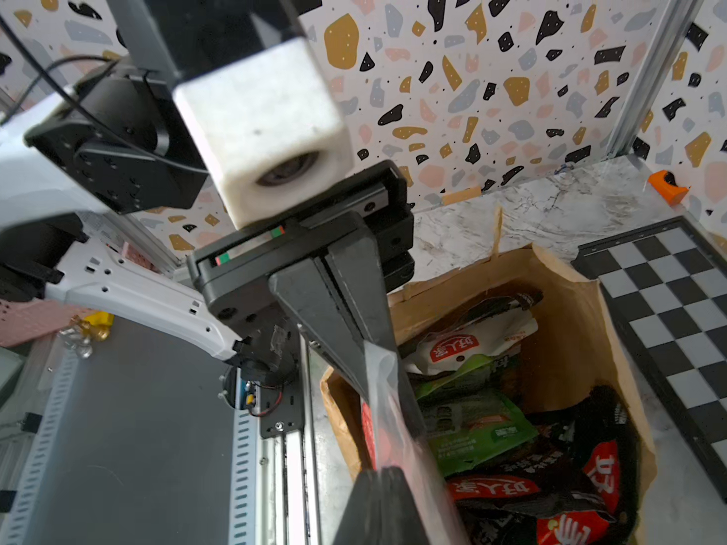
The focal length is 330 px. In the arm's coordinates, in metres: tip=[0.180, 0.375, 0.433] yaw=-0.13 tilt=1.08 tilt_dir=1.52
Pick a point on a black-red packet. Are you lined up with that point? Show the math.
Black-red packet: at (556, 514)
Where the gripper would land if it went straight down: (383, 485)
Offset right in the picture: about 0.095 m
Offset up in the picture: about 0.004 m
Picture right, in the arm's axes = (cos(yaw), sin(yaw)) = (cos(-0.13), sin(-0.13)) = (0.992, -0.130)
Picture up, in the arm's axes = (-sin(yaw), cos(yaw)) = (0.130, 0.992)
Move = offset right * picture right + offset up * picture up = 0.095 * (0.992, -0.130) + 0.004 * (0.130, 0.992) = (0.095, -0.008) m
New position = tip + move = (0.180, 0.375) + (0.095, -0.008) = (0.275, 0.367) m
Length of the move = sqrt(0.095^2 + (-0.008)^2) = 0.095 m
Lined up (within 0.02 m)? 0.095 >= 0.02, so no
